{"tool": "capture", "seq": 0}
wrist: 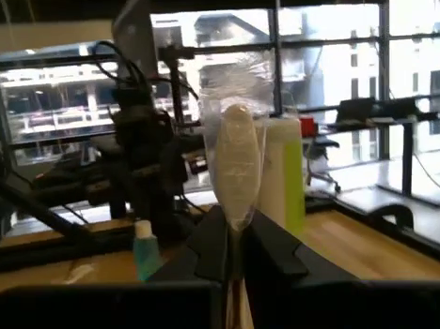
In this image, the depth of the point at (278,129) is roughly 49cm.
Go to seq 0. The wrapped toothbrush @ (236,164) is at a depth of 10cm.
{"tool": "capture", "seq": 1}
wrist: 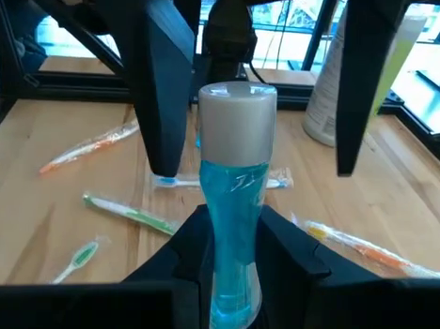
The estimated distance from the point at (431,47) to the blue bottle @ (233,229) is 414cm.
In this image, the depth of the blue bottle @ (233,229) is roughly 10cm.
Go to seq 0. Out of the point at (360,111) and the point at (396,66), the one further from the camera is the point at (396,66).
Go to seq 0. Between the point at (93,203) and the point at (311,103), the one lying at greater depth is the point at (311,103).
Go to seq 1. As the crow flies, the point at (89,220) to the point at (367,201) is 37cm.
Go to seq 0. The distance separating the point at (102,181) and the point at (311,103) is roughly 355cm.
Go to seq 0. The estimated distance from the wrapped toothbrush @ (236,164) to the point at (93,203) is 38cm.
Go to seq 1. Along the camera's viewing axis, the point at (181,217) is 37cm out.
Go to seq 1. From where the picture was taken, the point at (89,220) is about 35cm away.
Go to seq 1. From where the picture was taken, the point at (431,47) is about 332cm away.
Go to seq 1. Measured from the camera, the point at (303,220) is 39cm away.
